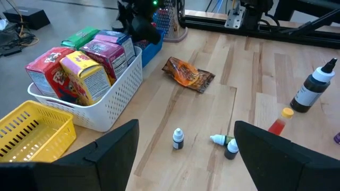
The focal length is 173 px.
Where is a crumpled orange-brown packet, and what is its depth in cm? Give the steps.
Location: (188, 74)
Edges: (165, 65), (209, 84)
Apparent size = √((209 - 165)² + (84 - 65)²) = 48 px
Physical size ≈ 11.8 cm
Depth = focal length × physical size / apparent size = 173 × 11.8 / 48 = 42.5 cm
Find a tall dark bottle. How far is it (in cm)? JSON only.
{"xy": [313, 87], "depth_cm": 31.0}
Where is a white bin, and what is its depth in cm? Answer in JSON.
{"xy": [106, 106], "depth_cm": 30.0}
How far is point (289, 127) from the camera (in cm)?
33.0
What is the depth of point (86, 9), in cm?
314.0
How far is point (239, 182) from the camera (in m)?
0.26
